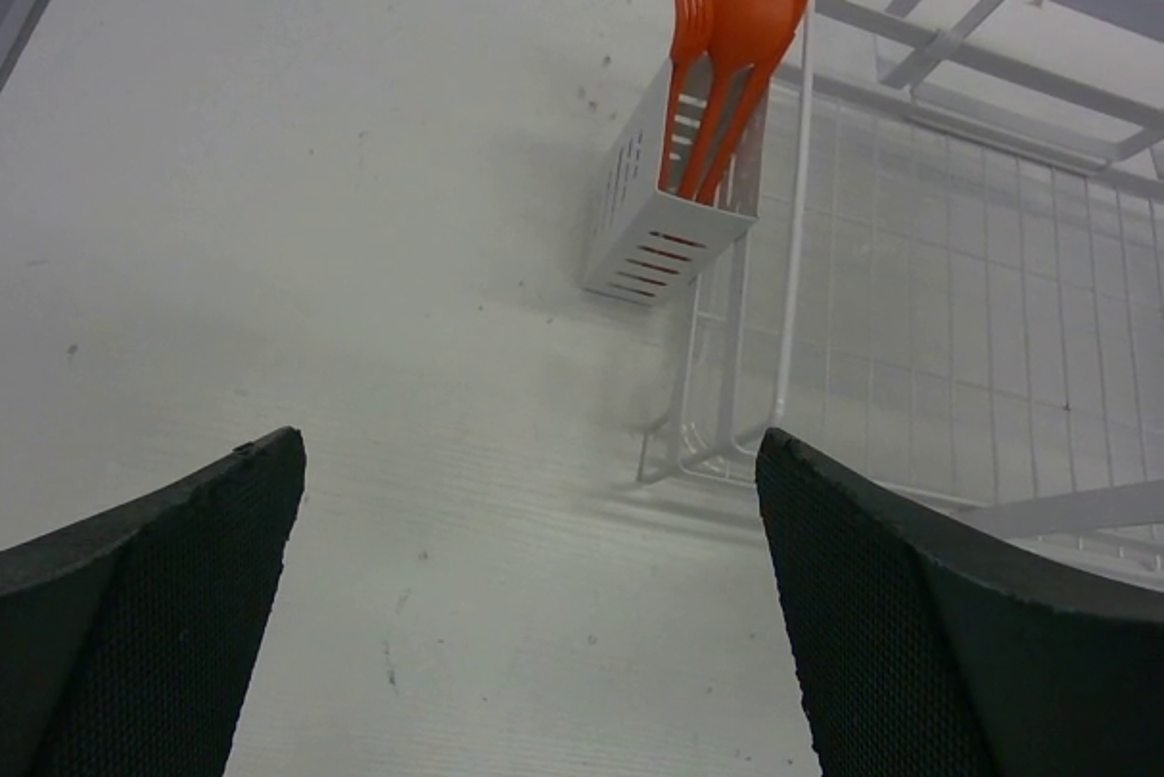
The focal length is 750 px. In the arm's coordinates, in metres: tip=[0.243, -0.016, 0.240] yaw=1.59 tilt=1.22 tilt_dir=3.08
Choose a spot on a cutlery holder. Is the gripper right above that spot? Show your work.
Cutlery holder: at (654, 240)
Where the gripper would land: (429, 578)
Error right in the image ≈ 0.090 m
Error up in the image ≈ 0.148 m
Image right, in the arm's axes = (cos(yaw), sin(yaw)) = (cos(1.59), sin(1.59)) = (-0.019, 1.000)
Image up, in the arm's axes = (-sin(yaw), cos(yaw)) = (-1.000, -0.019)
Move = error right × image right + error up × image up = 0.090 × (-0.019, 1.000) + 0.148 × (-1.000, -0.019) = (-0.150, 0.087) m
New position = tip + move = (0.243, -0.016) + (-0.150, 0.087) = (0.093, 0.071) m
Length of the move = √((-0.150)² + 0.087²) = 0.173 m
Lined up (within 0.02 m)? 0.173 ≥ 0.02, so no
